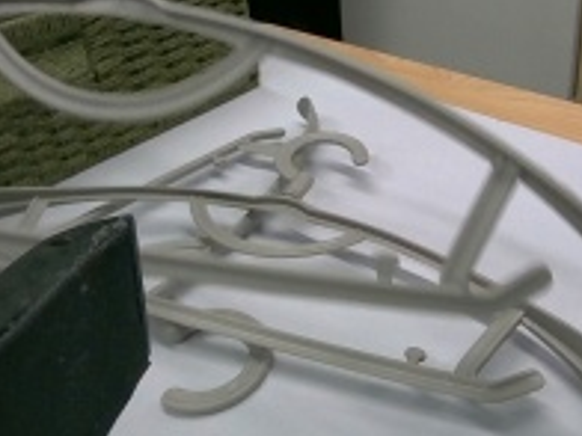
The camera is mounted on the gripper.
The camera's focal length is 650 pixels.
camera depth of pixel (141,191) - 46 cm
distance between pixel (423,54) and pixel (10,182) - 146 cm
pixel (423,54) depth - 176 cm
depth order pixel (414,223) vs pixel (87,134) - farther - pixel (87,134)
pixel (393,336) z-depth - 33 cm
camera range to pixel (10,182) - 48 cm
